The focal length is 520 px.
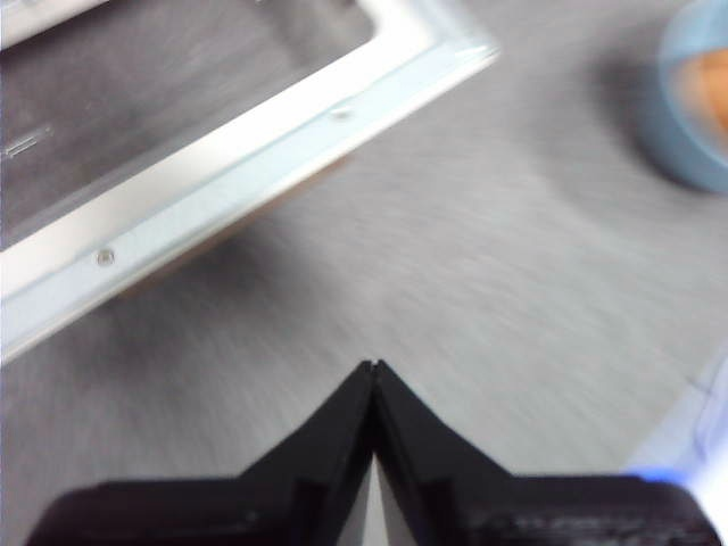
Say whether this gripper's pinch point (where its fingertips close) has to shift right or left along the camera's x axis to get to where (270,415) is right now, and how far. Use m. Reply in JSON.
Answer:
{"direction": "left", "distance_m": 0.051}

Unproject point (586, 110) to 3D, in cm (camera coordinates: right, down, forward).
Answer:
(13.0, -9.9, 31.6)

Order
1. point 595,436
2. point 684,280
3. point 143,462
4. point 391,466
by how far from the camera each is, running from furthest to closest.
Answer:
1. point 684,280
2. point 595,436
3. point 143,462
4. point 391,466

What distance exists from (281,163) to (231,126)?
29 millimetres

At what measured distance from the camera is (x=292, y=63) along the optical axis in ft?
0.973

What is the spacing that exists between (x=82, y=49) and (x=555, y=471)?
336 millimetres

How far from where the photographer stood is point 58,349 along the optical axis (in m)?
0.247

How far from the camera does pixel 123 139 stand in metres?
0.275

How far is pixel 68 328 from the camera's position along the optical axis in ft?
0.819

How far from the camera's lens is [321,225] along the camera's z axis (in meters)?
0.278

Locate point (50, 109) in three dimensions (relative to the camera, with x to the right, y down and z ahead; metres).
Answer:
(-0.169, -0.086, 0.273)

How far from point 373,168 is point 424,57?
64mm

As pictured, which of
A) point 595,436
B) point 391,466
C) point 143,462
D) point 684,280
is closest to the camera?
point 391,466

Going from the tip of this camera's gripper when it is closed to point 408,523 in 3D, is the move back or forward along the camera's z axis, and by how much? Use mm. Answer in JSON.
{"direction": "back", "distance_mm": 41}

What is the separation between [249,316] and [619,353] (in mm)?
200

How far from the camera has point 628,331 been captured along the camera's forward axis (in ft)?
0.945

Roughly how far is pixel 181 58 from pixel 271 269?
5.12 inches

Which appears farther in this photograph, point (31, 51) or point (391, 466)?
point (31, 51)

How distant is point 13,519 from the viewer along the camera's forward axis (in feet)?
0.750

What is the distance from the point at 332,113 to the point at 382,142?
57 millimetres

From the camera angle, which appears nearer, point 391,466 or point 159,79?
point 391,466

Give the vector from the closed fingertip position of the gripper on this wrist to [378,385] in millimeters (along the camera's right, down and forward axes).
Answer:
(0, -5, -9)

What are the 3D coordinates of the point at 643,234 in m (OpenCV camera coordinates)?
(0.158, -0.023, 0.303)

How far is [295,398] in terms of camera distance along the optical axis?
0.256 m

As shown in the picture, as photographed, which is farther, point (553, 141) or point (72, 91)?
point (553, 141)

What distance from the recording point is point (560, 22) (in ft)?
1.073

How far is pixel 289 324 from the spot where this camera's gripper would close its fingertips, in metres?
0.147
